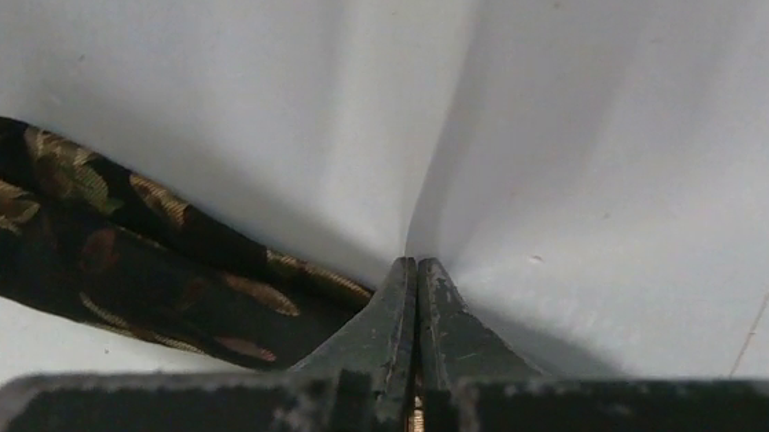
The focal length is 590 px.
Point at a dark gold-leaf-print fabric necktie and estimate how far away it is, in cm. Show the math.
Position in the image: (22, 212)
Edge pixels: (83, 323), (151, 180)
Span in pixels = √((151 - 83)² + (323 - 180)²) = 158 px
Real span ≈ 4.0 cm
Depth = focal length × real span / span in pixels = 590 × 4.0 / 158 = 14.9 cm
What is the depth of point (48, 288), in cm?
14.7
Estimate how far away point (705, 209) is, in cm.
12.5
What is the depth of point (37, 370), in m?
0.212
